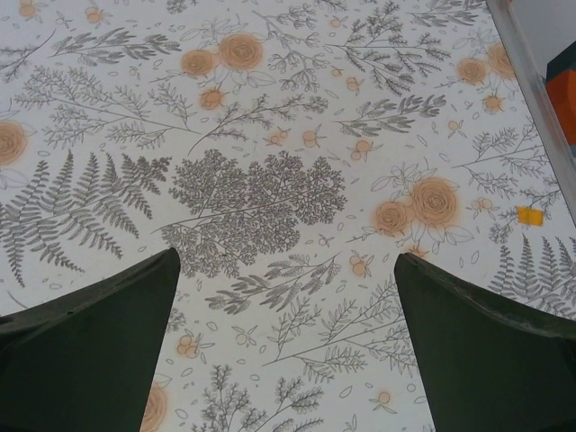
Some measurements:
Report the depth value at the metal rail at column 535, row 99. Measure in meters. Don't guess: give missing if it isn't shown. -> 0.340
